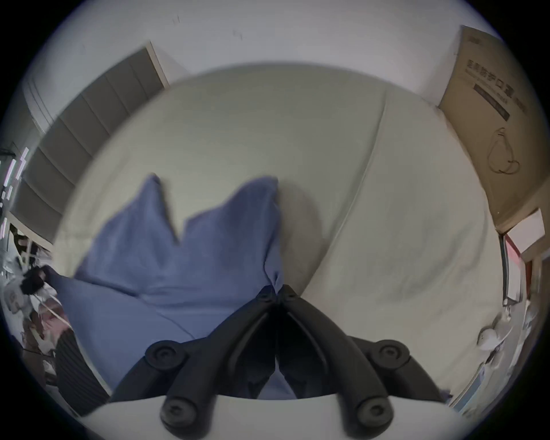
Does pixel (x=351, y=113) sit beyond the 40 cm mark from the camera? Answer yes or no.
No
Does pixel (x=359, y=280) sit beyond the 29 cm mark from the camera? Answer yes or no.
No
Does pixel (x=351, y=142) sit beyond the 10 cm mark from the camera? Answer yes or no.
Yes
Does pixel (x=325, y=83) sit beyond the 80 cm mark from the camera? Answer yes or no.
No
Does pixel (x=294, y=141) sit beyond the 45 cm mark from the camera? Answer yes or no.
No
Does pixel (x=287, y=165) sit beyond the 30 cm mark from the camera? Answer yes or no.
No
